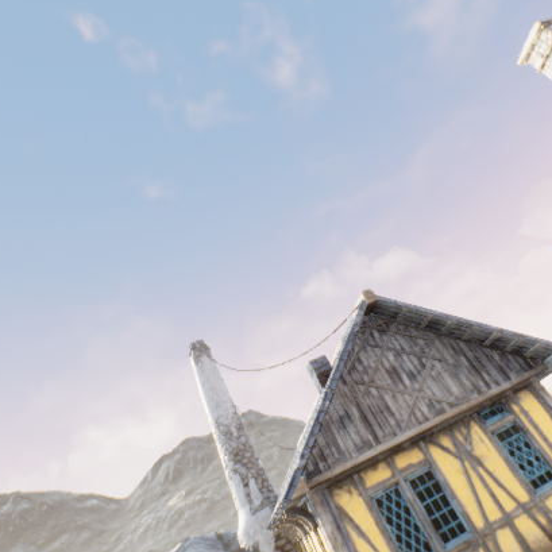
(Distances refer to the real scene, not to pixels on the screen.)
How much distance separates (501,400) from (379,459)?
125 inches

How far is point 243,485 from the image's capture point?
12775mm

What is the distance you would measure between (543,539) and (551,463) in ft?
4.78

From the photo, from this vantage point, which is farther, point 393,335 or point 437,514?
point 393,335

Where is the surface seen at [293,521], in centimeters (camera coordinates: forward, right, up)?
(992, 37, -551)

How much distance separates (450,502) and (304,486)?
3.06m

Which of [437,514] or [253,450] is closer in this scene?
[437,514]

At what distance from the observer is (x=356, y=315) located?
975 cm

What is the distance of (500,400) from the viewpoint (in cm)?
984

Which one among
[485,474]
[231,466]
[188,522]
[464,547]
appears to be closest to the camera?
[464,547]

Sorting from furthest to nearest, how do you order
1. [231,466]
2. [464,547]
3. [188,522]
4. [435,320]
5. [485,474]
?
[188,522]
[231,466]
[435,320]
[485,474]
[464,547]

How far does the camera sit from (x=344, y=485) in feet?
28.2

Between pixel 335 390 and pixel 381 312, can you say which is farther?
pixel 381 312

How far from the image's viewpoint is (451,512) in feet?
27.9

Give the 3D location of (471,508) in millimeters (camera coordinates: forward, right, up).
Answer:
(8567, 3719, -4434)

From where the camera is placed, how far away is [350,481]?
865 cm

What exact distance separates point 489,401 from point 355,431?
3188mm

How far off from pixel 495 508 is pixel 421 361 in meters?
3.01

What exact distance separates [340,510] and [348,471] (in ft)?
2.33

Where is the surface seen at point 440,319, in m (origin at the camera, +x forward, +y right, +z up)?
(9.98, 3.70, -0.97)

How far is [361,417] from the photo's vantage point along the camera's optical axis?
9113mm

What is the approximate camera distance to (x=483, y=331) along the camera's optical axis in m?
9.90

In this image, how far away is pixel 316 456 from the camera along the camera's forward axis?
339 inches
